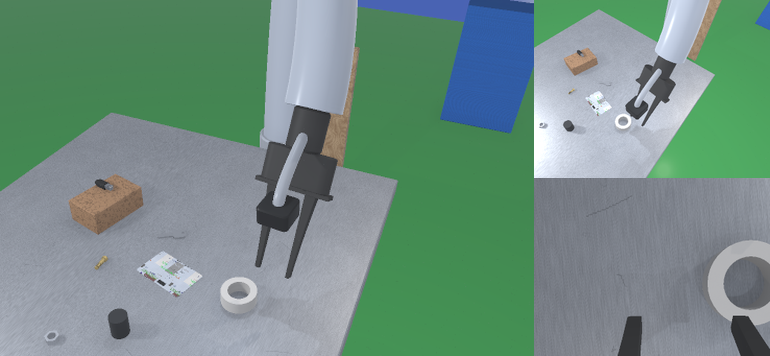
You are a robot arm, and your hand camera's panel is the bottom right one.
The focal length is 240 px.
| the spot at (719, 280)/the spot at (623, 219) farther from lens | spot at (623, 219) |
| lens-to-spot at (706, 348) distance (cm) | 16.2 |
| the spot at (554, 233) distance from viewpoint (cm) | 17.1 |
| viewer distance to the spot at (570, 227) (cm) | 17.1 |
| the spot at (623, 219) / the spot at (570, 227) distance (cm) | 3.6 |
